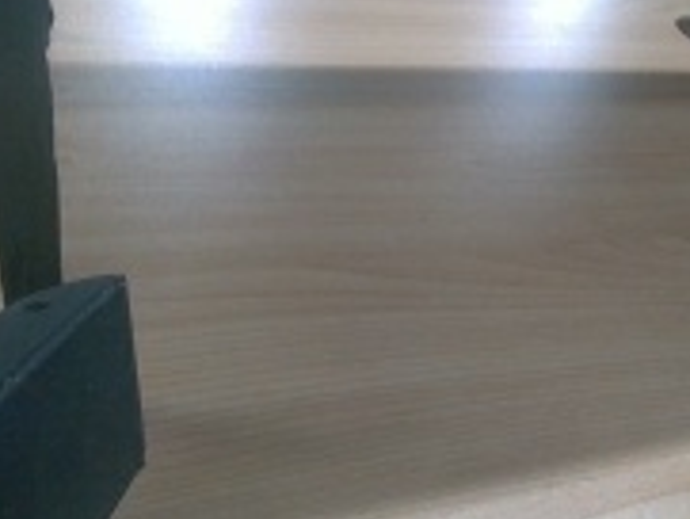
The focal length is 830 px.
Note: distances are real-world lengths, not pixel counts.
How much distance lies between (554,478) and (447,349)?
5.1 cm

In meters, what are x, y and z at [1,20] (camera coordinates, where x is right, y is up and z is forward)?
(-0.058, 0.041, 0.149)

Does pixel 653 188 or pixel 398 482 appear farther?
pixel 653 188

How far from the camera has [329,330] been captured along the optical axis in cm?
24.7

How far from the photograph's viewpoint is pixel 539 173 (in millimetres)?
333

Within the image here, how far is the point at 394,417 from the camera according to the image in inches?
8.84

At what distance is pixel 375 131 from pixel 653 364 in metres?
0.148

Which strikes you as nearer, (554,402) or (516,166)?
(554,402)

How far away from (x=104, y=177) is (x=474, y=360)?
0.139 meters

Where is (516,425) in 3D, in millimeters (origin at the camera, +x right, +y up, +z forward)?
(48, -46, 228)

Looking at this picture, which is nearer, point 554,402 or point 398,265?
point 554,402

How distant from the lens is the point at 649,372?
0.252m

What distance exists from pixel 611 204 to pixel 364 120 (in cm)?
10.7

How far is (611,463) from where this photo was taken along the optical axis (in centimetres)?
22.2

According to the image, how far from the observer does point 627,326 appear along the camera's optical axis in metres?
0.268

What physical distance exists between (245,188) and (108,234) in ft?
0.169

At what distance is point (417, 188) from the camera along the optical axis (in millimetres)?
312

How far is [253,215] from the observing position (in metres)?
0.285

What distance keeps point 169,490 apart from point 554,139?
23.3 centimetres

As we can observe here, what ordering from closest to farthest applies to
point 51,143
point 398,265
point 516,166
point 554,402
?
point 51,143 → point 554,402 → point 398,265 → point 516,166

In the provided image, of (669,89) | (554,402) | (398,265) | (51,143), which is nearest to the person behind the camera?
(51,143)

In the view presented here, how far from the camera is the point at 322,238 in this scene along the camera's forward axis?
11.04 inches

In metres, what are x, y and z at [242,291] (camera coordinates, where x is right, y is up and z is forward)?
(-0.030, -0.010, 0.254)
